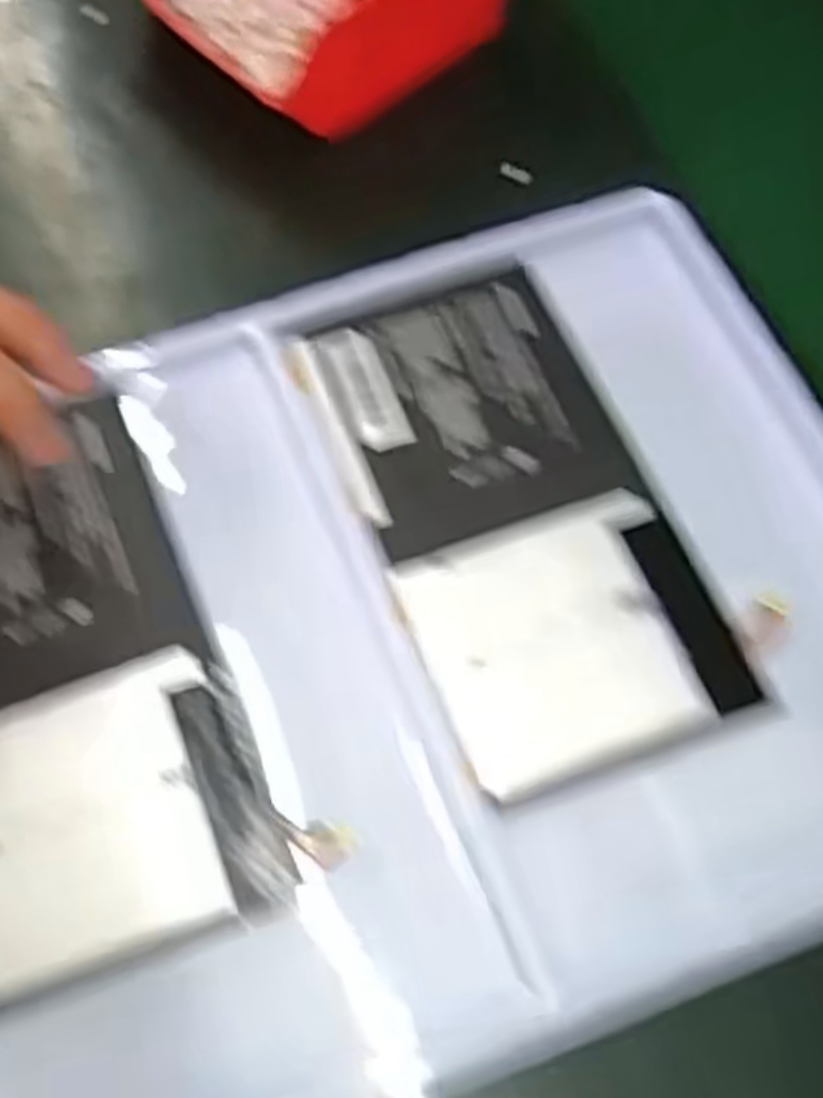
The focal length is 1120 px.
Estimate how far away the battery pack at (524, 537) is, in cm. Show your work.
Edge pixels: (422, 297), (631, 760)
Physical span ≈ 16.3 cm
Span in the image = √((631 − 422)² + (760 − 297)²) = 508 px
Distance from the camera = focal length × physical span ÷ span in the image = 1120 × 16.3 ÷ 508 = 35.9 cm
